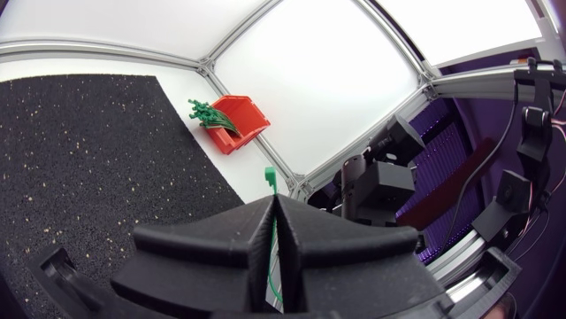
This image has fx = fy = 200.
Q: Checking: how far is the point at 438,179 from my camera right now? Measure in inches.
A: 83.2
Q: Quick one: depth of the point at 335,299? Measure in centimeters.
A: 2.6
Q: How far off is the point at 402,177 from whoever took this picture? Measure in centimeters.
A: 15.3
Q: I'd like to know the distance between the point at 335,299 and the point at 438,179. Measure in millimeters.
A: 3143
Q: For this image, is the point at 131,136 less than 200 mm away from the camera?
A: no
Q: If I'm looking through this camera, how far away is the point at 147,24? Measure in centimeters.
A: 44.2
